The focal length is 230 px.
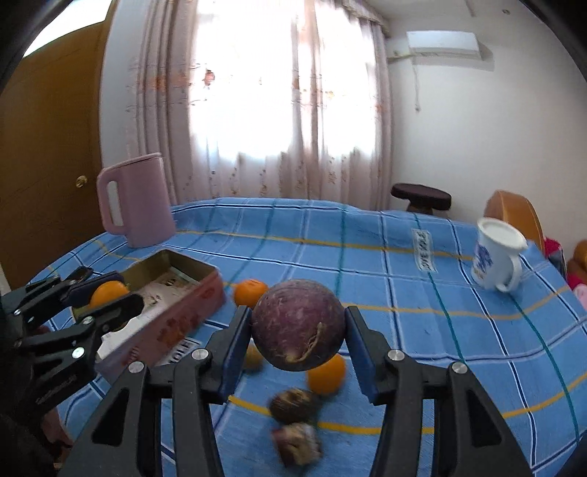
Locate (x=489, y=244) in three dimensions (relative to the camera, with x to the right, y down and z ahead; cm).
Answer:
(30.1, -1.2, 25.3)

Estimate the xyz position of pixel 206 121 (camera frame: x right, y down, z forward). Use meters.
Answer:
(-0.472, -0.688, 0.970)

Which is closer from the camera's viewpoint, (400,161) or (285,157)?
(285,157)

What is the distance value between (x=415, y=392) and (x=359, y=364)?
0.031 metres

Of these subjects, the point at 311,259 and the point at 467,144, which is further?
the point at 467,144

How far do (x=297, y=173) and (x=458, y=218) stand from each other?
69.95 inches

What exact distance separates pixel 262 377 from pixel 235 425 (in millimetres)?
58

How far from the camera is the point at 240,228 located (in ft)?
1.589

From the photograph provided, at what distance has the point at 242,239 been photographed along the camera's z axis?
0.456 meters

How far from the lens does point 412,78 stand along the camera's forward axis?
5.459 feet

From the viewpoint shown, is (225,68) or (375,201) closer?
(225,68)

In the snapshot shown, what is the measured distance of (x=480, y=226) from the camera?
0.277m

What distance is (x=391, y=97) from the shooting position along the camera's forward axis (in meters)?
1.885

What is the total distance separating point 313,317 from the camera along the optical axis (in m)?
0.095

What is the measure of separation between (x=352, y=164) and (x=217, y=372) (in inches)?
83.39

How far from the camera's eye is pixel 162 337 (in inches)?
7.89

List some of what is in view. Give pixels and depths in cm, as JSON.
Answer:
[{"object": "small orange", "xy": [327, 373], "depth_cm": 16.7}, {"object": "round purple fruit", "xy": [298, 325], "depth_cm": 9.3}]

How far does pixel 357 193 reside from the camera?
6.767 ft
